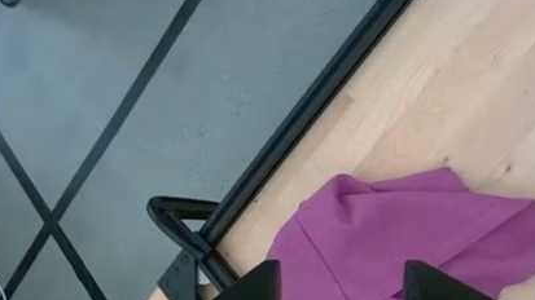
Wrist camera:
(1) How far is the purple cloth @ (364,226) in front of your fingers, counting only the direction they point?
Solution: Approximately 24.0 centimeters
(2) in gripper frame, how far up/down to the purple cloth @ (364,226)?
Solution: 8.2 centimeters down
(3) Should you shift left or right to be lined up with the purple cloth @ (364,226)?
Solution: Right
